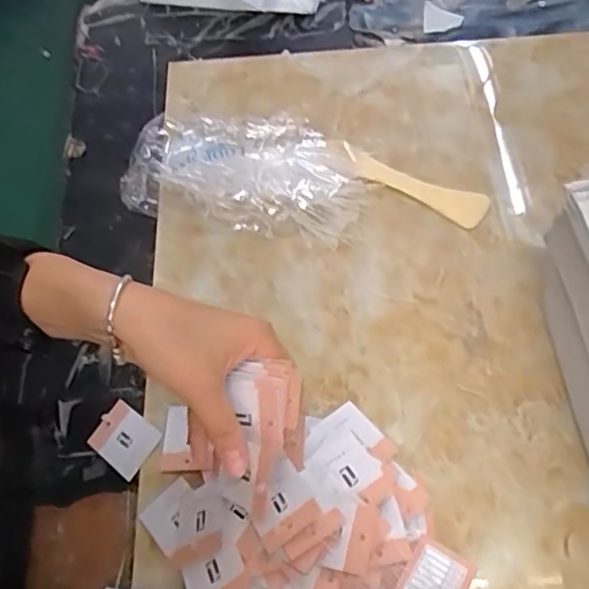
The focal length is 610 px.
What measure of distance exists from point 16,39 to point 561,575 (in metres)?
2.167

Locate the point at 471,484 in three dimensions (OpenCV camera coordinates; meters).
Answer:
(0.118, 0.127, 0.407)

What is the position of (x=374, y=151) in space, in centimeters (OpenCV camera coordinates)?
(7.1, -12.7, 54.3)

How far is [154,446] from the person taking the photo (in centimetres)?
42.8

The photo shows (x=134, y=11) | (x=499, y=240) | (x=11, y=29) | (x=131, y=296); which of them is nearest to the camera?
(x=131, y=296)

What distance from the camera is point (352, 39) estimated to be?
0.639 metres

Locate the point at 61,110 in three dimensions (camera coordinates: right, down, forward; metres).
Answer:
(-0.769, -0.605, 2.009)

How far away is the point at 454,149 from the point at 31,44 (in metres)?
1.859

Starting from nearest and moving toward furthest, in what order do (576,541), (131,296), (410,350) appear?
(131,296) < (576,541) < (410,350)

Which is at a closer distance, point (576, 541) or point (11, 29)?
point (576, 541)

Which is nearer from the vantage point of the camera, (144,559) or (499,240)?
(144,559)

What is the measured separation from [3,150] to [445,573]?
208.1 cm

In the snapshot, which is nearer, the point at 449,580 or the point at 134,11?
the point at 449,580

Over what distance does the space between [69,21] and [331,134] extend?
173.5 cm

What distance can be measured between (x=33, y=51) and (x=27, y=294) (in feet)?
6.378

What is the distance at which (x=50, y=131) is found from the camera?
2.025 m

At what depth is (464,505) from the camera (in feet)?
1.313

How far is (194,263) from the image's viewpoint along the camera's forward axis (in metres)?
0.501

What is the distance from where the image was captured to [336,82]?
0.585 m

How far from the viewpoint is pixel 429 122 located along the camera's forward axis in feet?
1.844

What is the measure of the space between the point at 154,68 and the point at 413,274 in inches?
13.90

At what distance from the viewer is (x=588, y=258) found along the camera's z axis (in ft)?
1.248

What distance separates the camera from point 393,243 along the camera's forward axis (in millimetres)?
498
